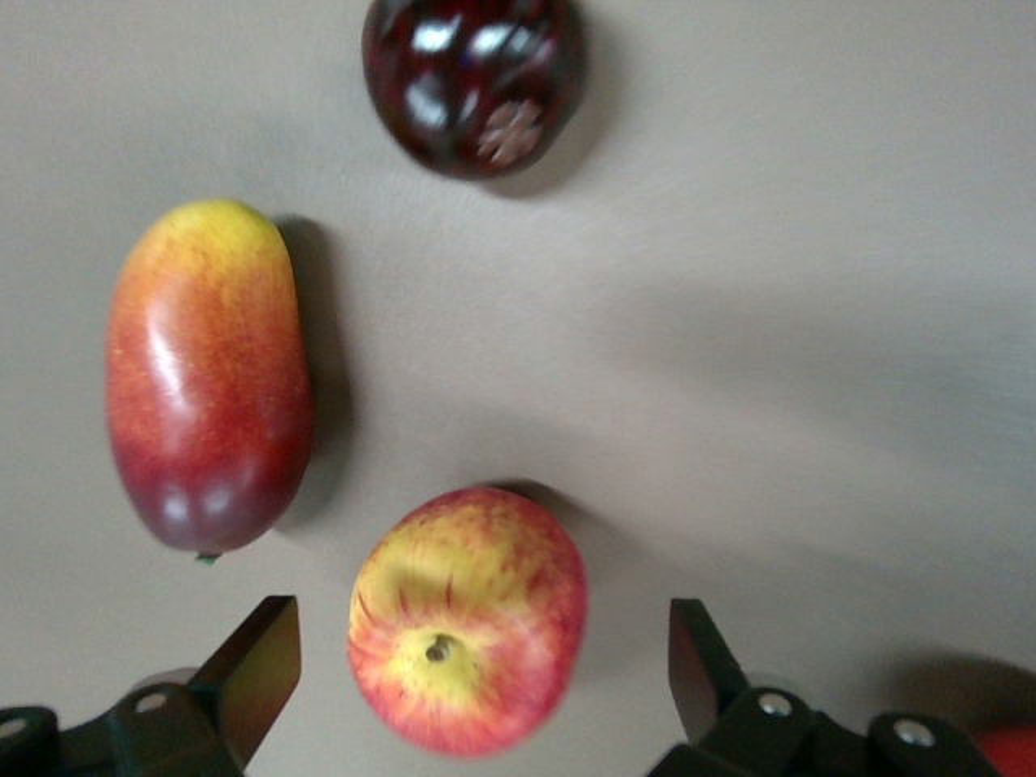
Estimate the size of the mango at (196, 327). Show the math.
Actual size ≈ 11.3 cm
Endpoints: (179, 207), (230, 549)
Apparent size = √((230 − 179)² + (549 − 207)²) = 346 px
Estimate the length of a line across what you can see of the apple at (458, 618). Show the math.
Actual size ≈ 6.6 cm
Endpoints: (354, 592), (578, 649)
Apparent size = √((578 − 354)² + (649 − 592)²) = 231 px
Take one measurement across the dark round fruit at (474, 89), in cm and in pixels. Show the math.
Actual size ≈ 5.7 cm
Endpoints: (368, 89), (581, 89)
Apparent size = 581 − 368 = 213 px
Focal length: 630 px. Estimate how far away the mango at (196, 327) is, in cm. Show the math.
Depth = focal length × actual size / apparent size = 630 × 11.3 / 346 = 20.6 cm
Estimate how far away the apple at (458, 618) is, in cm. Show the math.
Depth = focal length × actual size / apparent size = 630 × 6.6 / 231 = 18.0 cm
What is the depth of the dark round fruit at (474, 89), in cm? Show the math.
Depth = focal length × actual size / apparent size = 630 × 5.7 / 213 = 16.9 cm
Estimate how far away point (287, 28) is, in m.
0.216
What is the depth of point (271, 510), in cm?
21.2
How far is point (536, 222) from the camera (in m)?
0.206
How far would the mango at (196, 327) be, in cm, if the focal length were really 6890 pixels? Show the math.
Depth = focal length × actual size / apparent size = 6890 × 11.3 / 346 = 225.0 cm
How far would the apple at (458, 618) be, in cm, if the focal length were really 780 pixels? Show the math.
Depth = focal length × actual size / apparent size = 780 × 6.6 / 231 = 22.3 cm
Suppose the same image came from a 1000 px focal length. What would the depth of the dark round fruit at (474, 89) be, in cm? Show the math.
Depth = focal length × actual size / apparent size = 1000 × 5.7 / 213 = 26.8 cm
